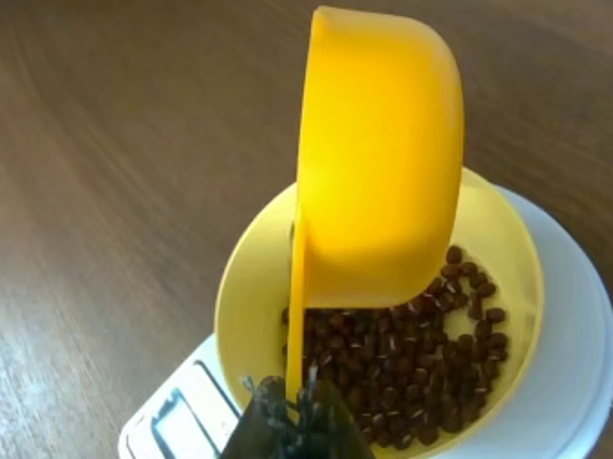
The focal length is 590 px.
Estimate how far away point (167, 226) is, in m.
0.379
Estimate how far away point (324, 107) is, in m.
0.109
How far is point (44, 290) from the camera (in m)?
0.388
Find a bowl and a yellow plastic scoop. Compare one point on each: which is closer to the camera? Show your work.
Bowl: pixel (489, 232), depth: about 22.6 cm
Yellow plastic scoop: pixel (380, 132), depth: about 10.8 cm
Depths: 10.8 < 22.6
Answer: yellow plastic scoop
